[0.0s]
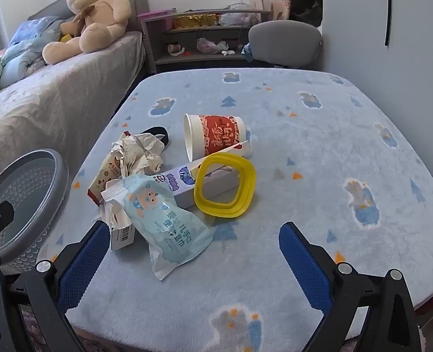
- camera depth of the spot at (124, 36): 1.20m
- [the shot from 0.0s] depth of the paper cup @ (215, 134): 0.28m
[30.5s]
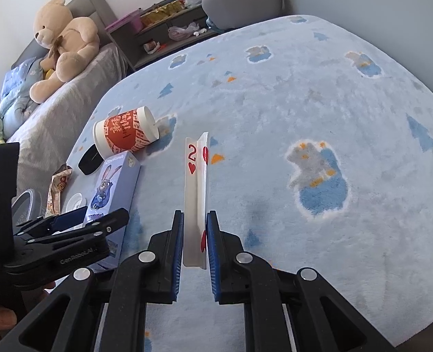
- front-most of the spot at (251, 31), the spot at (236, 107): the spot at (236, 107)
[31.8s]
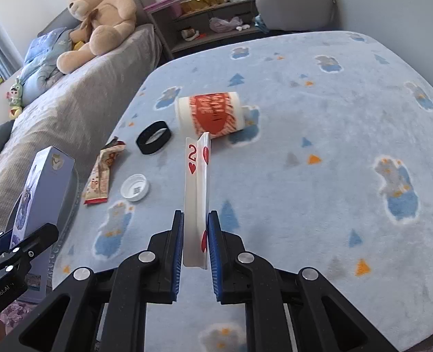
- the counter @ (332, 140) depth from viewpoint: 0.23m
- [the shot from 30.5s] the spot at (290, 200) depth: 0.18m
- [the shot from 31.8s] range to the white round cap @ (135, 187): 0.28m
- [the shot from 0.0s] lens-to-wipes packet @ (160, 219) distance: 0.20m
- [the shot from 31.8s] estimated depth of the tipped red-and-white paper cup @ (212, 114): 0.25m
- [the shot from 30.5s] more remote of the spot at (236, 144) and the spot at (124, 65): the spot at (124, 65)
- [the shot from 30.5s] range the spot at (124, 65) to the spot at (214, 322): 1.72m
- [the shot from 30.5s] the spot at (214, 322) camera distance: 0.13m
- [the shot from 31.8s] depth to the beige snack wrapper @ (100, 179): 0.29m
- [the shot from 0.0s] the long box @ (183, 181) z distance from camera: 0.25m
